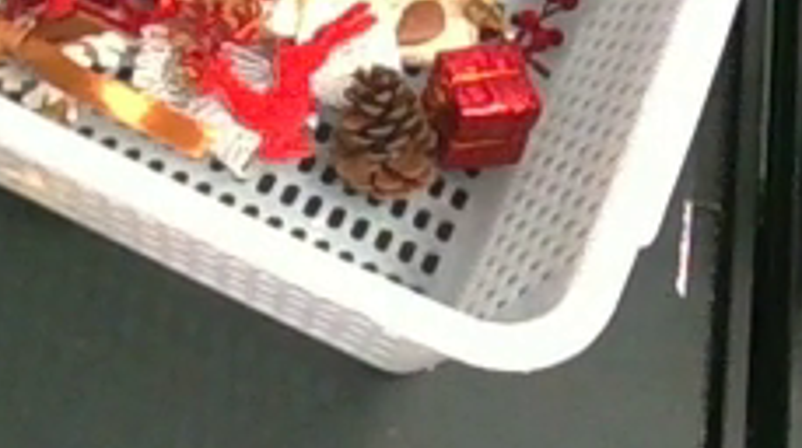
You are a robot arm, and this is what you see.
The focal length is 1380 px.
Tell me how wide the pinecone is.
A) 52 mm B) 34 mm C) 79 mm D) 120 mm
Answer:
B
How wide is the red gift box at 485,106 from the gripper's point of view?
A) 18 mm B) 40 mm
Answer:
B
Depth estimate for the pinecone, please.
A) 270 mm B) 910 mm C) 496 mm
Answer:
C
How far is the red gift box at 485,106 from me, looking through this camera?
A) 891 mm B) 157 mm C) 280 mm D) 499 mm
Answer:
D
